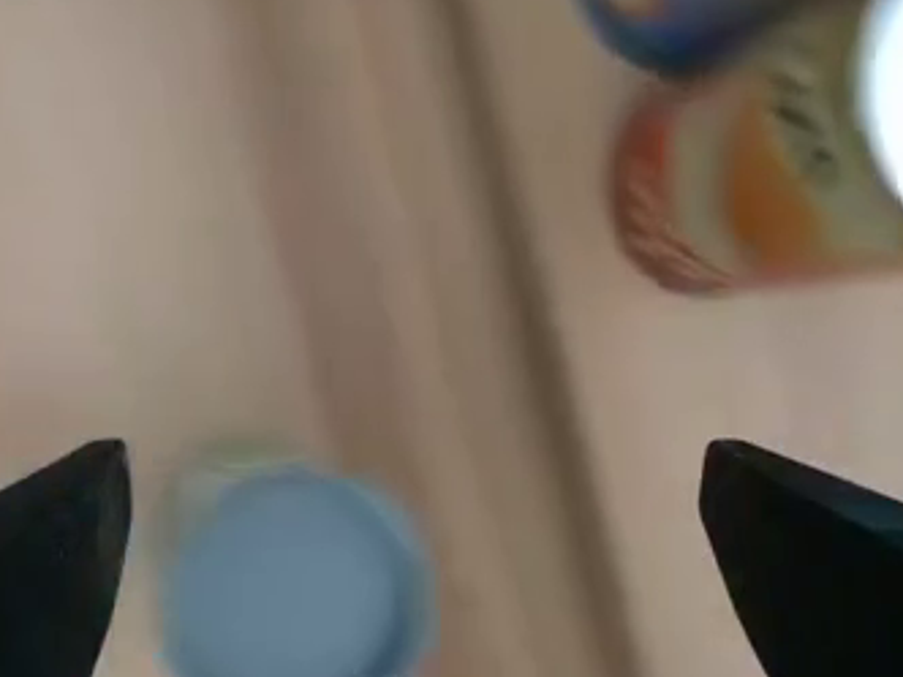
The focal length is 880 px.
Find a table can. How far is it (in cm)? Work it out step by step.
Location: (286, 588)
Opposite edges: (159, 592), (431, 592)
Size in pixels = 431 - 159 = 272 px
Physical size: about 6.2 cm
Depth = focal length * physical size / size in pixels = 880 * 6.2 / 272 = 20.1 cm
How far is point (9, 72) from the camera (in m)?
0.27
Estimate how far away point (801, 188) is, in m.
0.19
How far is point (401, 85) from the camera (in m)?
0.30
